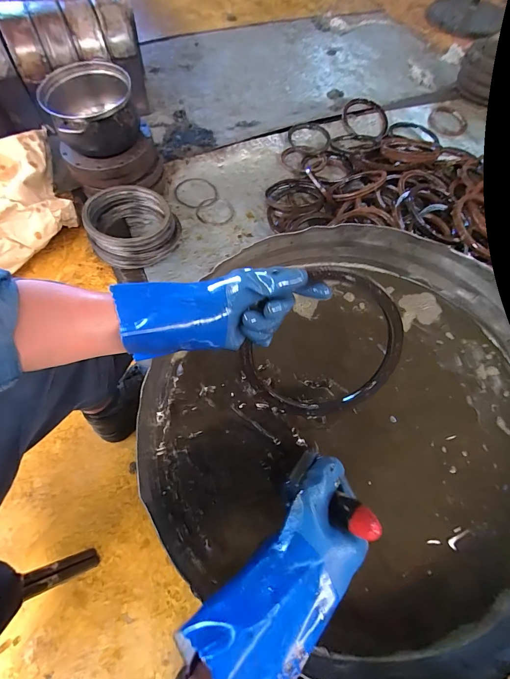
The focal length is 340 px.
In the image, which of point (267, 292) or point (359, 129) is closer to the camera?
point (267, 292)

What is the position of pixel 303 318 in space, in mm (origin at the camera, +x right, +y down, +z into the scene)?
(80, -34, 552)

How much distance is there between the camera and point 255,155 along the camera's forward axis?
44.09 inches

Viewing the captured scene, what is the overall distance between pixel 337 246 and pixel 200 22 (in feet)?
5.770

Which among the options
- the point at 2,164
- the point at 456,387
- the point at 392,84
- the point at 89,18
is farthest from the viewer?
the point at 392,84

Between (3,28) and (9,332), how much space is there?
122.8cm

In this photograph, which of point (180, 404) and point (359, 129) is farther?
point (359, 129)

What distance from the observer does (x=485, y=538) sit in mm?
424

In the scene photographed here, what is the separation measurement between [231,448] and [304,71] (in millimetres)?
1737

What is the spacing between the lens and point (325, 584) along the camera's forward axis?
270mm

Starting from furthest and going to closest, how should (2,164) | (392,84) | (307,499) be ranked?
1. (392,84)
2. (2,164)
3. (307,499)

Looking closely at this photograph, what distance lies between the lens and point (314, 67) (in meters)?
1.538

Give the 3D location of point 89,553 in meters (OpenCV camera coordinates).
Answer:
(-0.308, 0.398, 0.621)

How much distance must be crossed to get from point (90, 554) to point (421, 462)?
23.77 inches

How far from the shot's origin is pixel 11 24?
954 mm

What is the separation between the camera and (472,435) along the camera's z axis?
19.20 inches

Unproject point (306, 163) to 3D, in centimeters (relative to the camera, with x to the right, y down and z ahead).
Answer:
(17.5, -60.1, 114.4)

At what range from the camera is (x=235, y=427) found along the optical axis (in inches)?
18.50

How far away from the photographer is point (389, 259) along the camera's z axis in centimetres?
57.7

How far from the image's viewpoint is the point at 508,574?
0.410 meters

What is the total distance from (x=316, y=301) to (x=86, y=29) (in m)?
1.134

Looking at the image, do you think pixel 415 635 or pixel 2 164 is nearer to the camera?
pixel 415 635

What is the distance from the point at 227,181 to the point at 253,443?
2.978 feet
